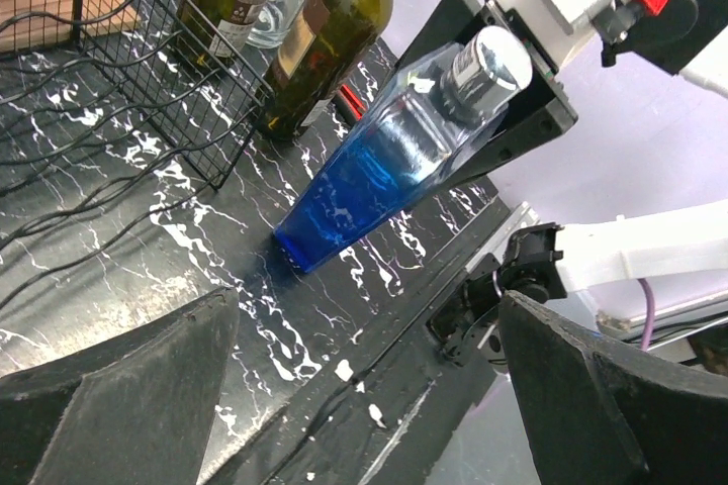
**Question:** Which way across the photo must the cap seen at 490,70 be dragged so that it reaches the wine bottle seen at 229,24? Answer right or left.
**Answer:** left

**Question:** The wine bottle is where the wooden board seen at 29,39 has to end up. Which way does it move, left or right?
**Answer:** right

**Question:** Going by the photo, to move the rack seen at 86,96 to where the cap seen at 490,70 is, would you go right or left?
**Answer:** right

